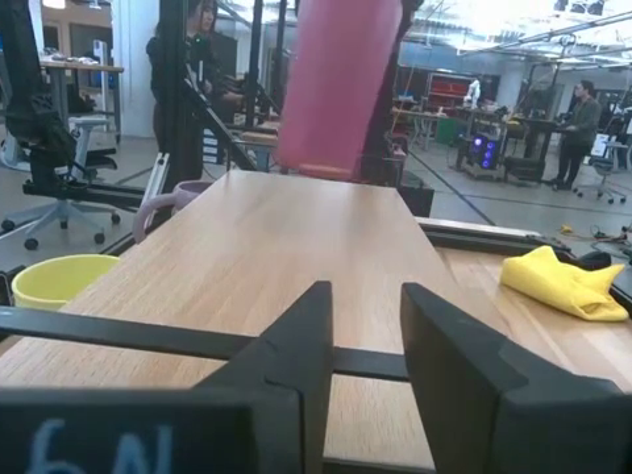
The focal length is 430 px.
camera-to-pixel (630, 233) distance (meters) = 3.79
front-most of pixel (461, 109), pixel (443, 429) = pixel (443, 429)
pixel (514, 128)/pixel (166, 46) closer to camera = pixel (166, 46)
Euclidean distance pixel (630, 233) to pixel (166, 46) (meters) = 4.30
estimated depth of pixel (566, 25) (meters) = 4.70
pixel (616, 115) depth (from camera) (meters) = 4.80
